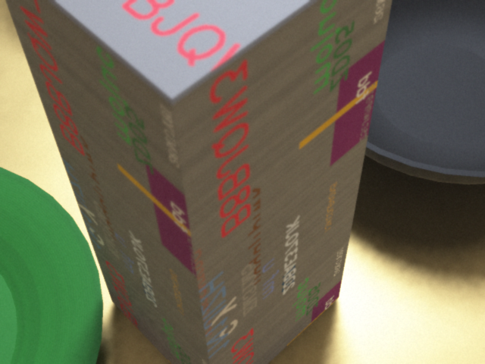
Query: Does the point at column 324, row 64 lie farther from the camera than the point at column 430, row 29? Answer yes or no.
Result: no
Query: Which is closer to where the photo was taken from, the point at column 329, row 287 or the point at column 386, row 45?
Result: the point at column 329, row 287
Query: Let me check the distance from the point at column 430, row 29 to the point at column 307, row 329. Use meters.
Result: 0.201 meters
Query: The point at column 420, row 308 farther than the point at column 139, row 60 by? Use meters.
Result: 0.191 meters
